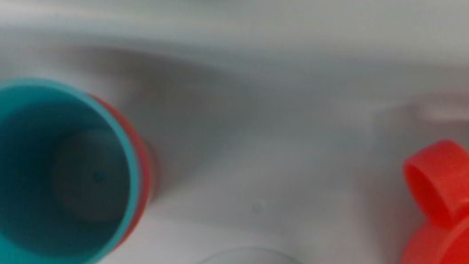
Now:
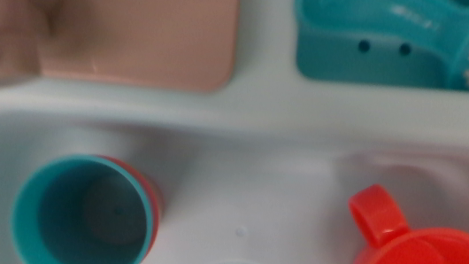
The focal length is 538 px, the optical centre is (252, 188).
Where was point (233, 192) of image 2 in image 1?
[248, 156]
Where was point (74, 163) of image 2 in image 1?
[25, 94]
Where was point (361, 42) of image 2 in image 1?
out of view
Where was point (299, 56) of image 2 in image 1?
out of view
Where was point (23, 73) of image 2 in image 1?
out of view
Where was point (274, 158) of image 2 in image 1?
[303, 111]
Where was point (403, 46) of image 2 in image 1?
out of view
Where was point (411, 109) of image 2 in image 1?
out of view
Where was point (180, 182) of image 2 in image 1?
[181, 143]
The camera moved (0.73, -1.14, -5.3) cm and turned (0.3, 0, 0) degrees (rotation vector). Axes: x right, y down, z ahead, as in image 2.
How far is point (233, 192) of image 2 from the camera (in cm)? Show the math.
Match in image 1: (248, 156)
Lens distortion: small
With the camera's turn undone = (248, 156) rotated by (-0.3, 0, 0) degrees = (248, 159)
Parallax in y = 159 - 192 = -33 px
Pixels from centre = 159 - 188 = -29 px
Depth = (focal length * move down - pixels from centre * move ahead) / parallax = (538 * (-1.14) - (-29) * (-5.3)) / (-33) = (-613.32 - 153.7) / (-33) = -767.02 / (-33) = 23.2 cm
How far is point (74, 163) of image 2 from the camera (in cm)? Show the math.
Match in image 1: (25, 94)
Lens distortion: small
With the camera's turn undone = (25, 94) rotated by (-0.3, 0, 0) degrees = (25, 97)
Parallax in y = 97 - 163 = -66 px
Pixels from centre = 97 - 188 = -91 px
Depth = (focal length * move down - pixels from centre * move ahead) / parallax = (538 * (-1.14) - (-91) * (-5.3)) / (-66) = (-613.32 - 482.3) / (-66) = -1095.62 / (-66) = 16.6 cm
